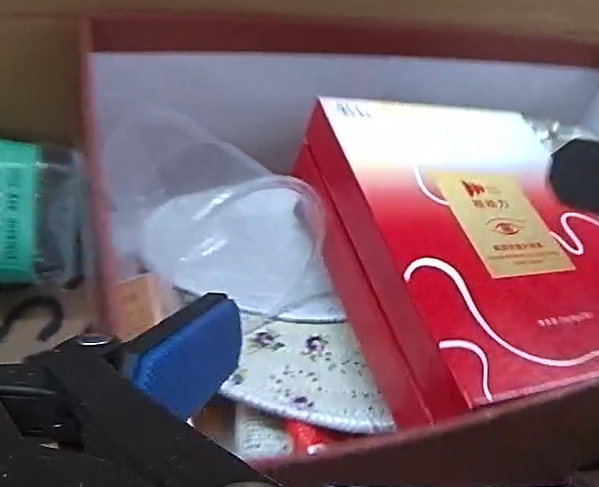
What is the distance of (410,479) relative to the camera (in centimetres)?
18.2

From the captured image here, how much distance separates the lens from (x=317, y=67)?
0.30 meters

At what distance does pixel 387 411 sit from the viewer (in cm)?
24.3

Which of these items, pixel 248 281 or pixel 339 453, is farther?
pixel 248 281

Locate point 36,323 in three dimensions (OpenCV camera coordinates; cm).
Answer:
(-11.2, 3.7, 28.0)

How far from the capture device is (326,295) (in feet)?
0.90

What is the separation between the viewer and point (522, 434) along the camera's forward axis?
189 mm

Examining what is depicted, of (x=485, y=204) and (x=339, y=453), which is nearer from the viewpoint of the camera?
(x=339, y=453)

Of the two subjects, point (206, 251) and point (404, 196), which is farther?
point (206, 251)

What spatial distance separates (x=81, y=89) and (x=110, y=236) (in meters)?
0.07

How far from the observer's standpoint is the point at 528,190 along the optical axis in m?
0.26

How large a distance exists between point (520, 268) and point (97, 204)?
13.7 centimetres

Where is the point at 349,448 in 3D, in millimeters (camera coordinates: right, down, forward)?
(10, 46, 151)

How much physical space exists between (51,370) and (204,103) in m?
0.21

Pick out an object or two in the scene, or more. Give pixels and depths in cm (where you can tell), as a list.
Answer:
- open red storage box (334,36): 29.4 cm
- clear plastic cup (222,208)

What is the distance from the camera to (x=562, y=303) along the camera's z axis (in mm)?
218

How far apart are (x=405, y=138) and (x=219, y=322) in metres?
0.15

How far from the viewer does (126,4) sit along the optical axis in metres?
0.26
